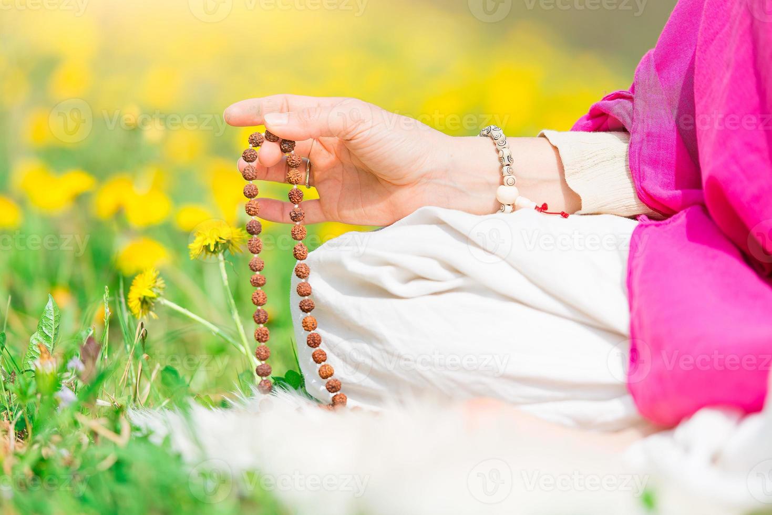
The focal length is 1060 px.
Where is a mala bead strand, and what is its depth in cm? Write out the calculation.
Location: (305, 274)
Opposite edges: (284, 140), (330, 406)
Span in pixels = sqrt((330 - 284)^2 + (406 - 140)^2) = 270 px
True span: about 16.0 cm
Distance from the camera = focal length * true span / span in pixels = 1060 * 16.0 / 270 = 62.8 cm
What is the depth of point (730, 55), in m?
0.56
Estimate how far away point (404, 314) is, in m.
0.58
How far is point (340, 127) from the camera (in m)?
0.62
